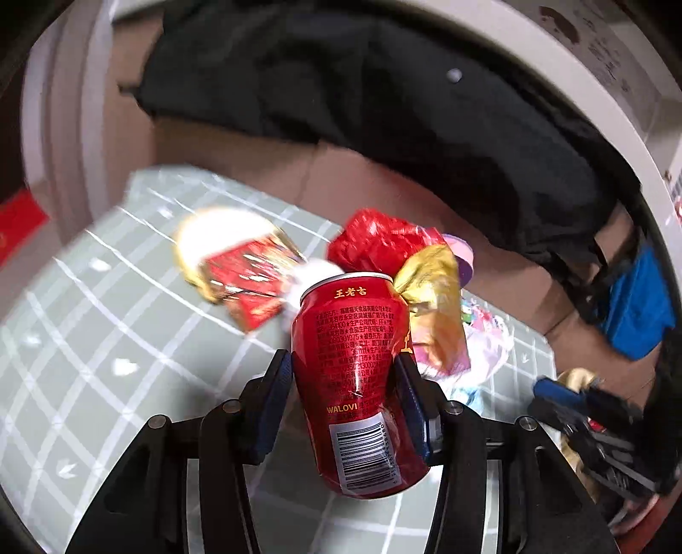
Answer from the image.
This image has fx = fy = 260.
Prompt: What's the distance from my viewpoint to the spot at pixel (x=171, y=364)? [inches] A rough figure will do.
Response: 6

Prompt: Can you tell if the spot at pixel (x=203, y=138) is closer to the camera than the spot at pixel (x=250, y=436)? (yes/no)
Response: No.

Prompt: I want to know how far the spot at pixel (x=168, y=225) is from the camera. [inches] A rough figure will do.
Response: 9

